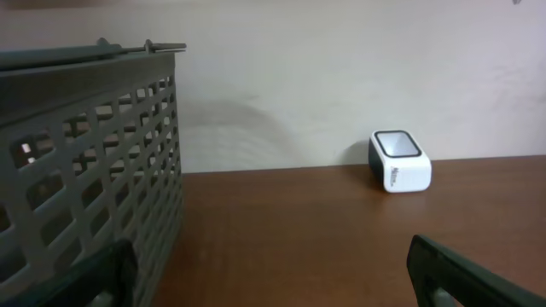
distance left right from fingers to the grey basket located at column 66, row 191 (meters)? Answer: Left 0.119m.
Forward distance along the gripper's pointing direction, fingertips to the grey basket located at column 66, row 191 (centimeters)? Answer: About 6.1cm.
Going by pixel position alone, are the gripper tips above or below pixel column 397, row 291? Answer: Above.
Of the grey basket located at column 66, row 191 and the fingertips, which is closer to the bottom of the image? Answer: The fingertips.
